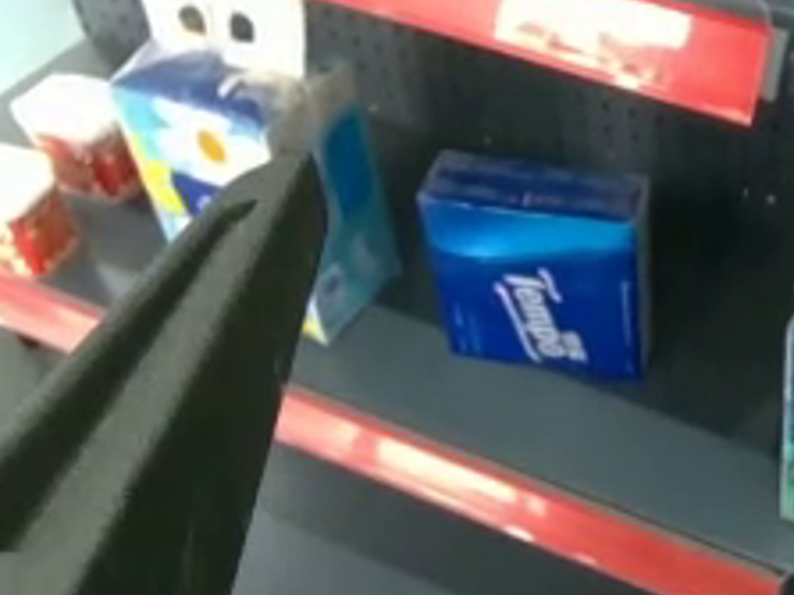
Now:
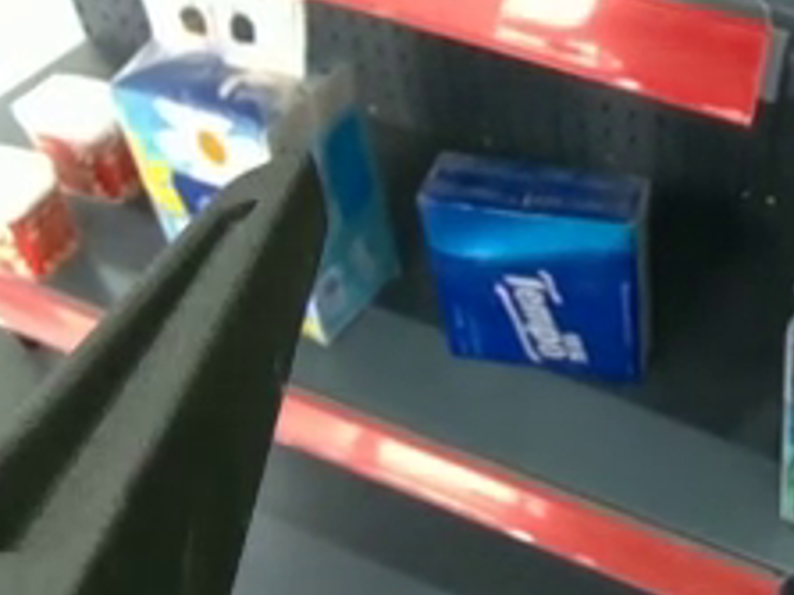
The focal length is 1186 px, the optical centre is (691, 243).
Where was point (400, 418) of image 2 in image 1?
[400, 417]
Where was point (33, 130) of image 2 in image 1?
[32, 129]
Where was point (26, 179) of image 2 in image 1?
[25, 178]
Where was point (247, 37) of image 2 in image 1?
[246, 36]
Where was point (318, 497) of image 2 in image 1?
[318, 495]
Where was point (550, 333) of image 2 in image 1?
[549, 332]
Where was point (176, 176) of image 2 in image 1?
[175, 175]
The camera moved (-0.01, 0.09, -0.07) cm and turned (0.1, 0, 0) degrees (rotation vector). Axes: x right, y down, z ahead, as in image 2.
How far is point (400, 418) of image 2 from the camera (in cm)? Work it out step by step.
Same point in image 1: (400, 417)
Lens distortion: small
Without the rotation = (400, 417) rotated by (-0.1, 0, 0) degrees = (400, 419)
Disparity in y = 419 − 418 = 1 px, too small to triangulate
Estimated depth ≈ 80.0 cm
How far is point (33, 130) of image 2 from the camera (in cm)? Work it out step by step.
Same point in image 1: (32, 129)
Lens distortion: small
Without the rotation = (32, 129) rotated by (-0.1, 0, 0) degrees = (32, 131)
Disparity in x = 32 − 33 = -1 px, too small to triangulate
Estimated depth ≈ 93.6 cm
